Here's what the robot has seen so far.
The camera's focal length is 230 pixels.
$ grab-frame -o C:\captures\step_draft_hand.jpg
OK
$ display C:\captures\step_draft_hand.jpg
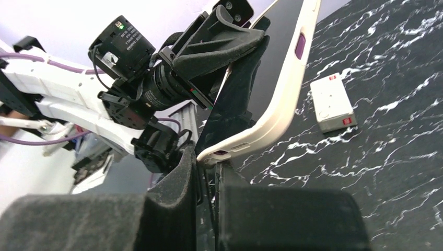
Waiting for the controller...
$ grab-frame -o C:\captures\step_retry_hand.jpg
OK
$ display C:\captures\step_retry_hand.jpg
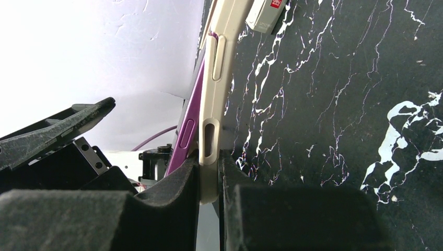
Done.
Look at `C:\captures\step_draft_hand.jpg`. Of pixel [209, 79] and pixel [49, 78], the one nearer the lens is pixel [209, 79].
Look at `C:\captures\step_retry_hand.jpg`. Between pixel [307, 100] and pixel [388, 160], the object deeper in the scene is pixel [307, 100].
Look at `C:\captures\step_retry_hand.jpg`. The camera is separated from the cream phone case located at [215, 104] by 10.8 centimetres.
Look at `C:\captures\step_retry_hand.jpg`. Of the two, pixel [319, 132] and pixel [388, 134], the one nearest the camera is pixel [388, 134].
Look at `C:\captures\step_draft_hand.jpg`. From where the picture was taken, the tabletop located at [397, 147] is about 31.1 centimetres away.
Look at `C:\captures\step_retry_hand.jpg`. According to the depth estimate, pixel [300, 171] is 26.4 centimetres from the camera.
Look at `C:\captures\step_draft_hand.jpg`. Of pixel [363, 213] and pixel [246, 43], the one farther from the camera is pixel [363, 213].
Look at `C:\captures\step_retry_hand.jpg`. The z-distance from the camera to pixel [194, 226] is 10.3 centimetres.
